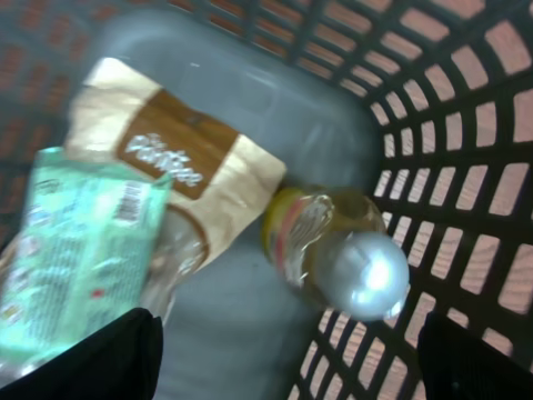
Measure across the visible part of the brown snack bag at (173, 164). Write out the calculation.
Real size ~ 15.4 cm
Opposite edges: (78, 96), (251, 220)
Apparent size = sqrt((251 - 78)**2 + (220 - 96)**2) = 213 px
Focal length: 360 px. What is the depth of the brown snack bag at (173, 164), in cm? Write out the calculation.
Depth = focal length * real size / apparent size = 360 * 15.4 / 213 = 26.0 cm
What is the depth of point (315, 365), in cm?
26.0
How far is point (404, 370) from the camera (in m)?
0.178
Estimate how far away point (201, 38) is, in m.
0.276
